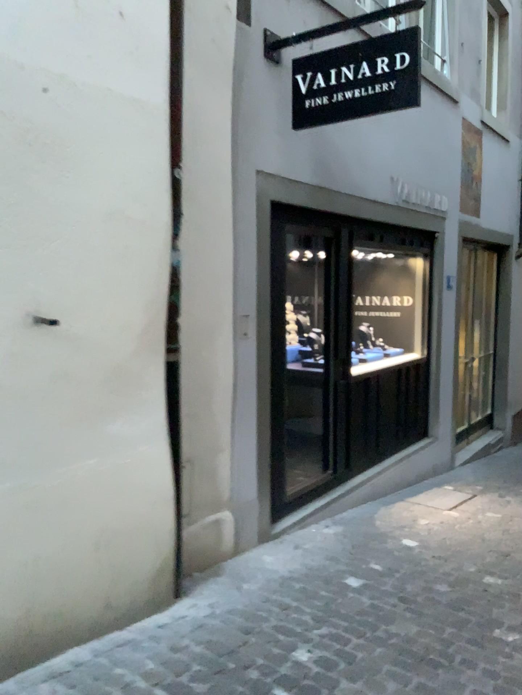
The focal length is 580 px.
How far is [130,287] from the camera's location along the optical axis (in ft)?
7.58

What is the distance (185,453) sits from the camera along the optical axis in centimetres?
302

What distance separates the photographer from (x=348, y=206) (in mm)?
4258

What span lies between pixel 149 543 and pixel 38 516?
62 cm

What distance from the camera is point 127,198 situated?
7.40 feet

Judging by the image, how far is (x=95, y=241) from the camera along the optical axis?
214 cm

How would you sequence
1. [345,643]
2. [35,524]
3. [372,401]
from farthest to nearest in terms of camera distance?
[372,401], [345,643], [35,524]

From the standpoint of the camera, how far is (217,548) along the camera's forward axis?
325cm

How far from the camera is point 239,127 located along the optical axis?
3.22 meters

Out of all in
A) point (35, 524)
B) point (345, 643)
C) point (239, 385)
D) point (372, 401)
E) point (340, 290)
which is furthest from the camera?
point (372, 401)

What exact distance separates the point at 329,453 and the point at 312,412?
1.65 ft

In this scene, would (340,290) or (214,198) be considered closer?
(214,198)

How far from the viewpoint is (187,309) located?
2.90m

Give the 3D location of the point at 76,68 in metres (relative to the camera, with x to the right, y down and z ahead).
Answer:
(-0.64, -0.95, 2.02)

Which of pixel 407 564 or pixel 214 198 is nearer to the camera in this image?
pixel 214 198

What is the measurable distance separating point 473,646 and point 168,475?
155 cm

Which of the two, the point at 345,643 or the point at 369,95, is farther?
the point at 369,95

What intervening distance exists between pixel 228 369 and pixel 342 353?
1452 millimetres

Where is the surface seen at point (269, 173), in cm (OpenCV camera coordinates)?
(6, -100, 351)

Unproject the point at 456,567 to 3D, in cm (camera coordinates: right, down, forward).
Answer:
(118, 136, 348)

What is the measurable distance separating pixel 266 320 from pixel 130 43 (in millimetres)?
1776

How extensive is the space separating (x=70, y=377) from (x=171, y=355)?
0.60m

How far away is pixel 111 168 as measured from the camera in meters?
2.18
